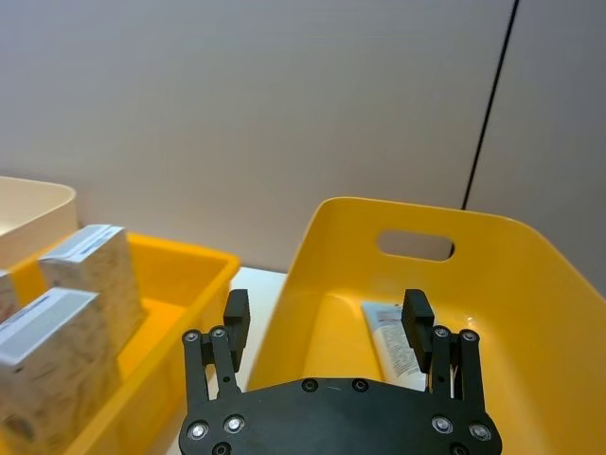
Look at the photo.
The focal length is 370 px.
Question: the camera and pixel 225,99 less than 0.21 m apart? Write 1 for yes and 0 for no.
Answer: 0

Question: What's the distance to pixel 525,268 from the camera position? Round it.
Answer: 34 cm

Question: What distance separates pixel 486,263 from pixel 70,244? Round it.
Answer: 38 cm

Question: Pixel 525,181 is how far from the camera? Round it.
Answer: 37 cm

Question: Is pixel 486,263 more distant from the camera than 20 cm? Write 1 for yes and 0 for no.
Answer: 1

